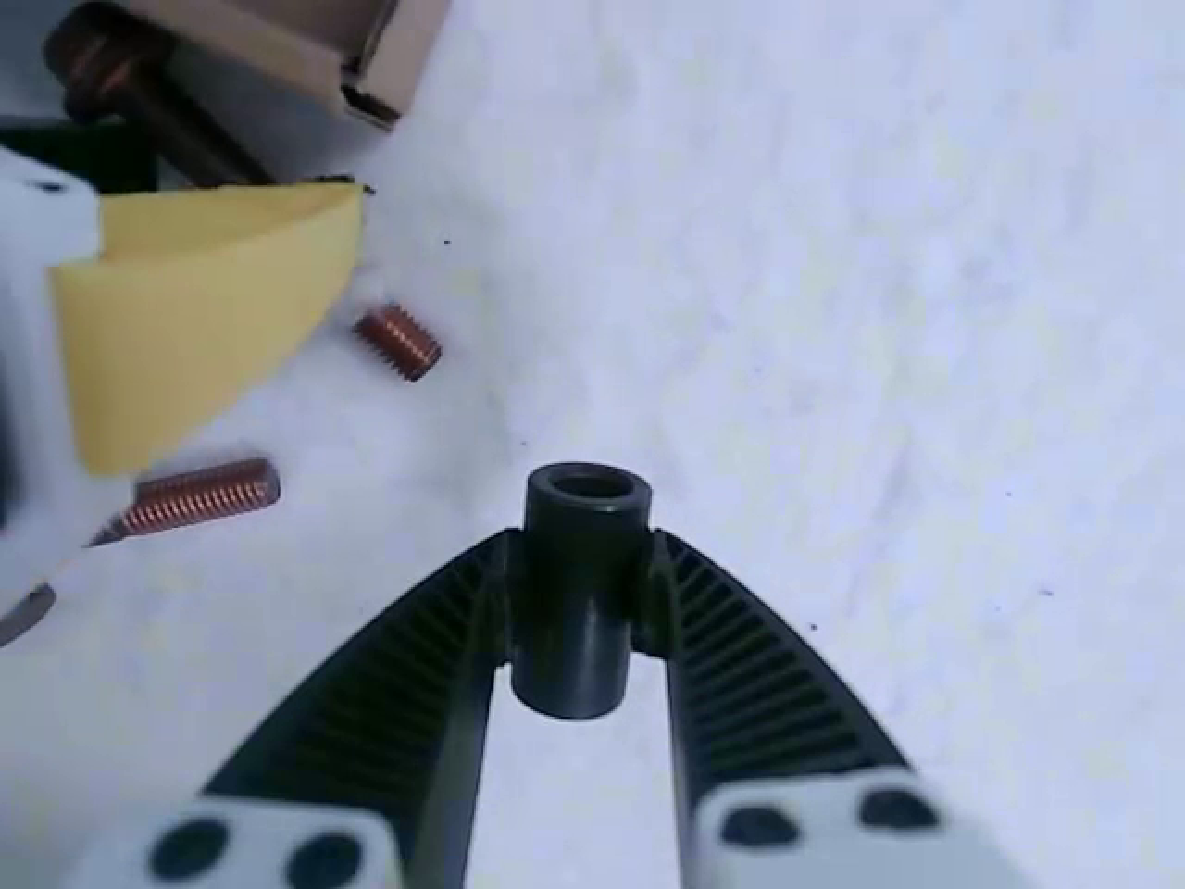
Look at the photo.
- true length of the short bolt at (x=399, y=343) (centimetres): 1.4
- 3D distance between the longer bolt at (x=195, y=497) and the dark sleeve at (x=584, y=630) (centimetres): 7.7
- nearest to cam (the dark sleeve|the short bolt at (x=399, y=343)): dark sleeve
